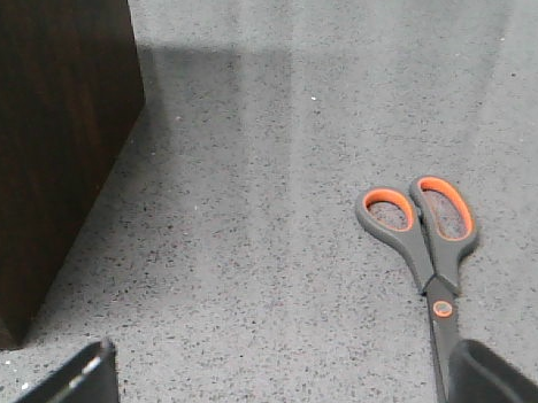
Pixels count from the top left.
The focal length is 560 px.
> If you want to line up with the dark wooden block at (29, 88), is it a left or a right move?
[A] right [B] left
[B] left
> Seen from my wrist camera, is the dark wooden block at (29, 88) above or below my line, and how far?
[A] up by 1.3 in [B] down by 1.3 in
[A] up by 1.3 in
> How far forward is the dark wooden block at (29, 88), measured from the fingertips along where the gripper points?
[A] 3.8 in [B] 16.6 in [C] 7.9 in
[C] 7.9 in
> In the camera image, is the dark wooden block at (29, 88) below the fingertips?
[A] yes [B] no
[B] no
